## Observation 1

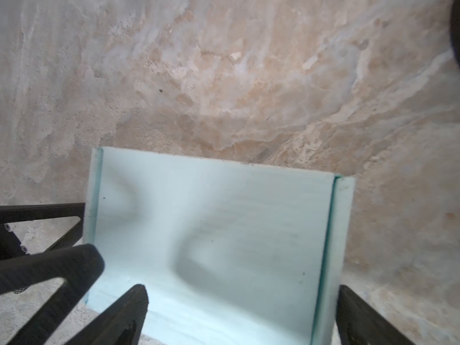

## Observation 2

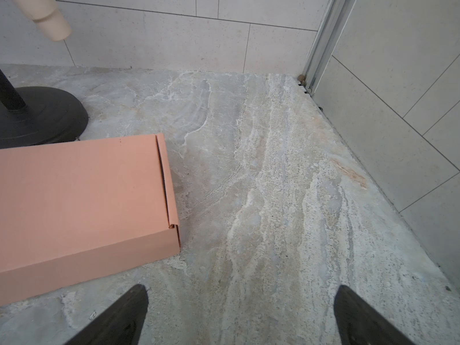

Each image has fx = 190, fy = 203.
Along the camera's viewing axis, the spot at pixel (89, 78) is 32.6cm out.
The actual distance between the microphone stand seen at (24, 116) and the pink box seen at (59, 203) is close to 15.5cm.
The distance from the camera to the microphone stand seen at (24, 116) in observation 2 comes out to 22.7cm.
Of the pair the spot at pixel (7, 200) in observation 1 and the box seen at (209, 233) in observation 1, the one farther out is the spot at pixel (7, 200) in observation 1.
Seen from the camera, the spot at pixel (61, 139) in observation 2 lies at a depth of 22.5cm.
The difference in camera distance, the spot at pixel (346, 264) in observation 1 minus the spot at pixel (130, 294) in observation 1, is 3.3cm.
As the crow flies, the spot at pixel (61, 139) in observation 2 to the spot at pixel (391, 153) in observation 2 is 44.9cm.
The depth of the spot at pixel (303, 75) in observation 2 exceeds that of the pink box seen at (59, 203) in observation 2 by 31.6cm.
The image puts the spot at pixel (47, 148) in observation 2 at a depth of 17.3cm.
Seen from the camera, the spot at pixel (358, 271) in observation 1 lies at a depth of 11.4cm.
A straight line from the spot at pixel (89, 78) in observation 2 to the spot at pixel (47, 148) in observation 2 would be 20.5cm long.
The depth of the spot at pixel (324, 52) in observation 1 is 13.2cm.
